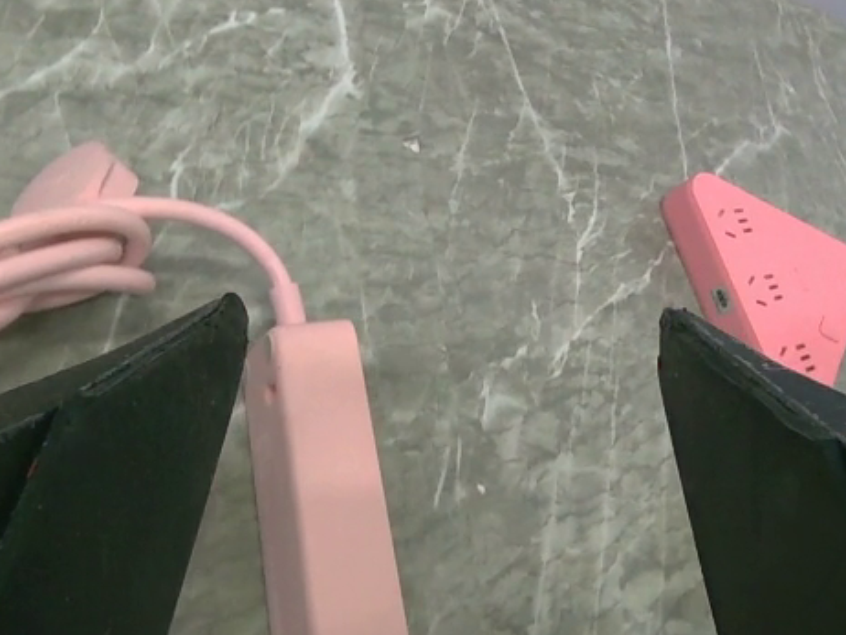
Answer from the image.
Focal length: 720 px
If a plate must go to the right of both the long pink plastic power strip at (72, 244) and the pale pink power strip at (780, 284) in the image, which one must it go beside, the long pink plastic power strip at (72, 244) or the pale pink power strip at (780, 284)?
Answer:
The pale pink power strip.
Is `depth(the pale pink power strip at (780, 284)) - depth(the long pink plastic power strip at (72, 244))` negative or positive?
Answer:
Positive.
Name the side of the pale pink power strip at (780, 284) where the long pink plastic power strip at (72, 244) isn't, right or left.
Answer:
Right.
